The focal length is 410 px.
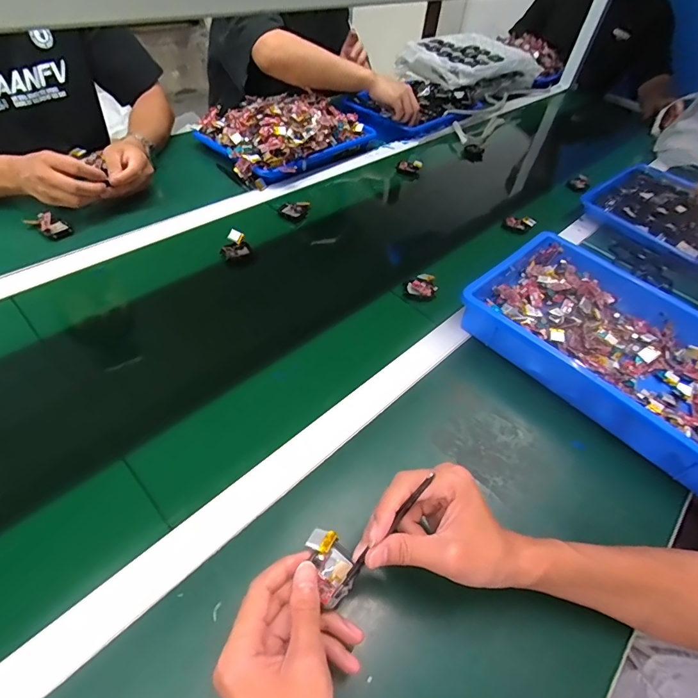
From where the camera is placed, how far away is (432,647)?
13.29 inches

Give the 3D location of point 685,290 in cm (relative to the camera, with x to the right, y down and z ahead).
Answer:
(56.8, -9.9, 69.4)

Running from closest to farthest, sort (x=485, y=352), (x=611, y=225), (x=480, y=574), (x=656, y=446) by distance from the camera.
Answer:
(x=480, y=574) → (x=656, y=446) → (x=485, y=352) → (x=611, y=225)

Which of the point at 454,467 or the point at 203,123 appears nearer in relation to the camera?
the point at 454,467

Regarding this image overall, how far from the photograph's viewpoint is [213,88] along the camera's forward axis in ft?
3.698

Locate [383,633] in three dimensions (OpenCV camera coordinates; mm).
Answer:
(29, 235, 339)

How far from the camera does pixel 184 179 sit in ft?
2.597

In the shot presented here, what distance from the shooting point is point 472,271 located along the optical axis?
831mm

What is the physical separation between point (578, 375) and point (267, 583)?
38.8 centimetres

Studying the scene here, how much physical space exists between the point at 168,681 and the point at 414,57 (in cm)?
147.1

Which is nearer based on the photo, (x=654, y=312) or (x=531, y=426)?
(x=531, y=426)

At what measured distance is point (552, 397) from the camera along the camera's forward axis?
51.9 cm

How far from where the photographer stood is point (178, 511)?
1.262 feet

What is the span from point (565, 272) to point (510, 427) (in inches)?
11.11

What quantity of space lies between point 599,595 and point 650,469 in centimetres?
20.7

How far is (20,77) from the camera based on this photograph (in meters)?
0.710

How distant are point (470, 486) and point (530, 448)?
0.183 m

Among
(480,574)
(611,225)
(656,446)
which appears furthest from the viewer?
(611,225)

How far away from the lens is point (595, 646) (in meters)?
0.338

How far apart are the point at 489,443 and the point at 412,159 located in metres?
0.781

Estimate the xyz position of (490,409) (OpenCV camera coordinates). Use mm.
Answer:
(170, 72, 493)

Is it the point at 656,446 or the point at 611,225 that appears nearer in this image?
the point at 656,446

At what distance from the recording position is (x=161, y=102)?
0.842 m
